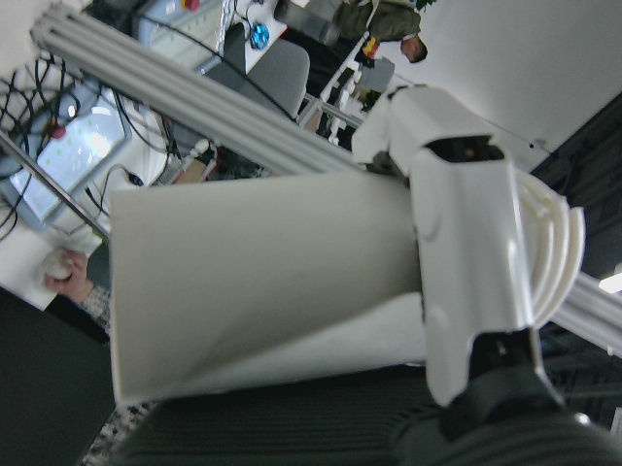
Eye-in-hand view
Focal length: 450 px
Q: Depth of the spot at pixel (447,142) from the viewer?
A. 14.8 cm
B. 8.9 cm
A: B
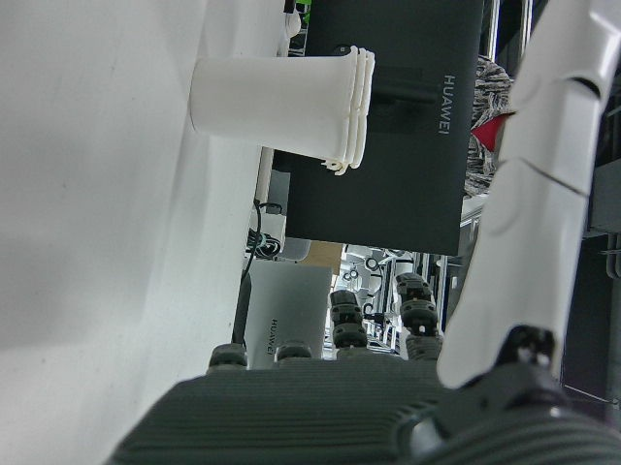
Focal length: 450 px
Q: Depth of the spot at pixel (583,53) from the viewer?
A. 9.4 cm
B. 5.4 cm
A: A
